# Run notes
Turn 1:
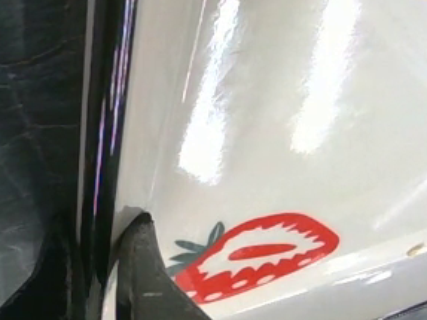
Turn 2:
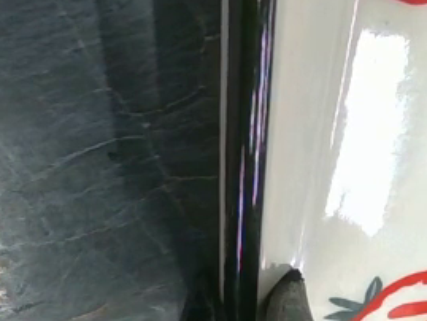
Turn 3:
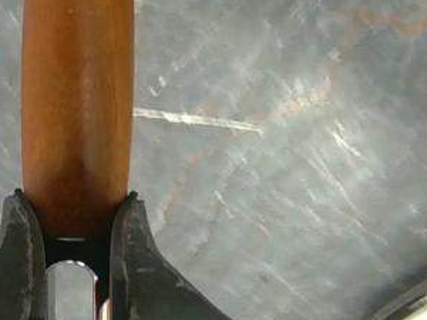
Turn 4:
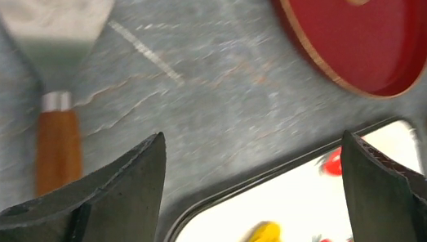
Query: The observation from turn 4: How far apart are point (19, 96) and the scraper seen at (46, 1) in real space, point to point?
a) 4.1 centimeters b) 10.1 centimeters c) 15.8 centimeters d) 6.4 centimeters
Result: d)
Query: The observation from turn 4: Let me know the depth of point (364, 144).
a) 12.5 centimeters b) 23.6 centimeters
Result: a)
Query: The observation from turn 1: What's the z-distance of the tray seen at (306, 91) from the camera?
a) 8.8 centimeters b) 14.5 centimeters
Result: b)
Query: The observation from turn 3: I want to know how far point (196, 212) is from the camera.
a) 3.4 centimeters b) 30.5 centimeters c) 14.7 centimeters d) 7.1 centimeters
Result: b)
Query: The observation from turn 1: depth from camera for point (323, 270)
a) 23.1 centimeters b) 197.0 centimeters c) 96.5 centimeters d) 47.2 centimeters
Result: a)
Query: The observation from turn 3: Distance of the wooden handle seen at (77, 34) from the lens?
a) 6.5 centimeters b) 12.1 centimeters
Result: b)
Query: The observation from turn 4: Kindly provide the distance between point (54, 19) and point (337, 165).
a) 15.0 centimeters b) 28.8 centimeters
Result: b)
